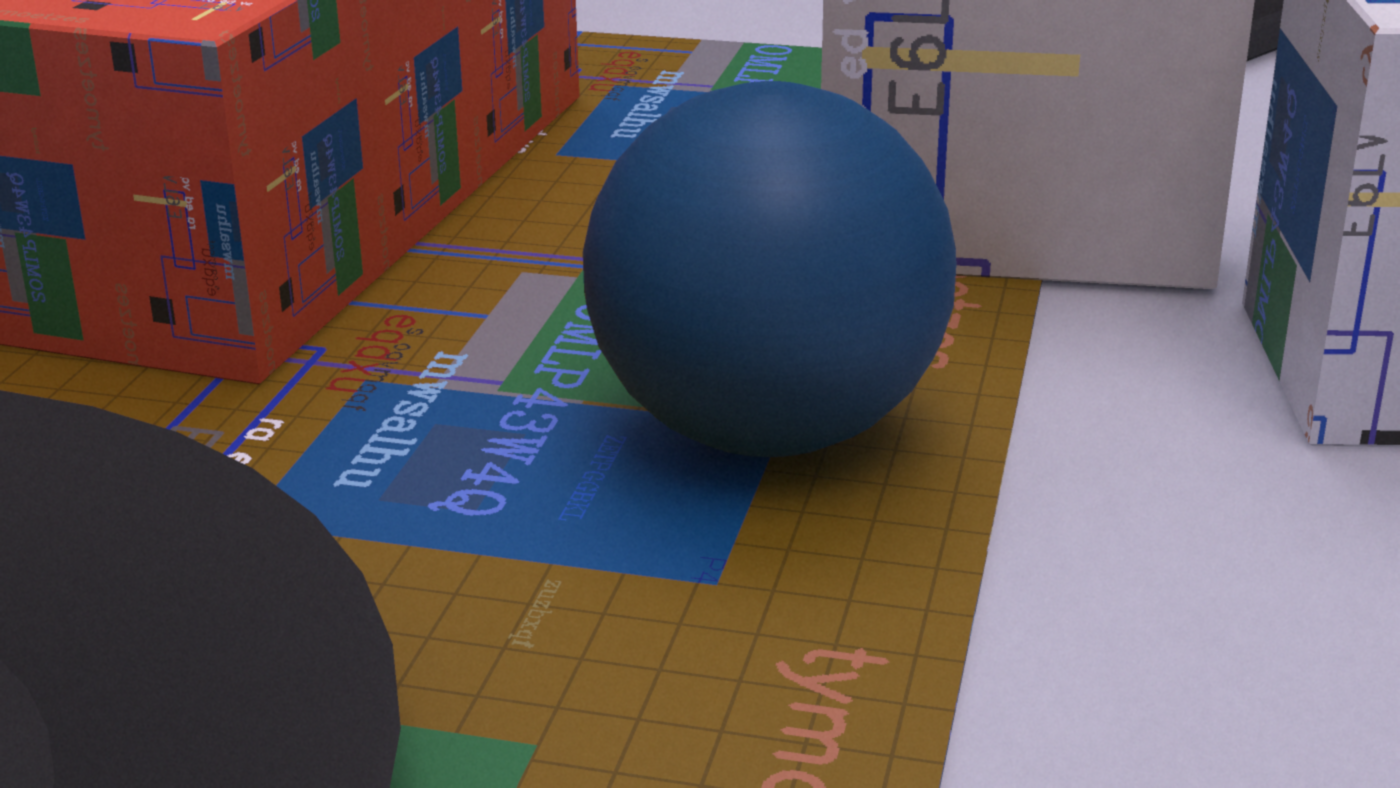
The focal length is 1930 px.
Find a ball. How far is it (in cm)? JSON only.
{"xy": [769, 268], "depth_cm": 31.3}
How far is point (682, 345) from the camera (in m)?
0.320
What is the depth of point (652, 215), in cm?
32.1
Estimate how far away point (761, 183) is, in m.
0.315
